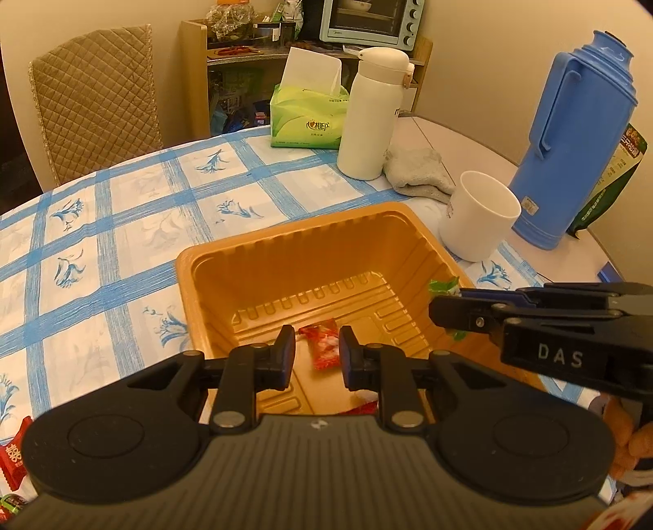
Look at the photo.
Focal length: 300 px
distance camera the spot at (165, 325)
9.6 inches
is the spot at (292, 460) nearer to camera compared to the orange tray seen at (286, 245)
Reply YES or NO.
YES
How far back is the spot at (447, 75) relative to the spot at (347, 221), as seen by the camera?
28.2 inches
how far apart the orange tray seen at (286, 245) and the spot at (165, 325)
5.2 inches
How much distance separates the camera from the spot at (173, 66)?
35.7 inches
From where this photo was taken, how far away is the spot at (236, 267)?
9.3 inches
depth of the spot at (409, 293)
11.1 inches
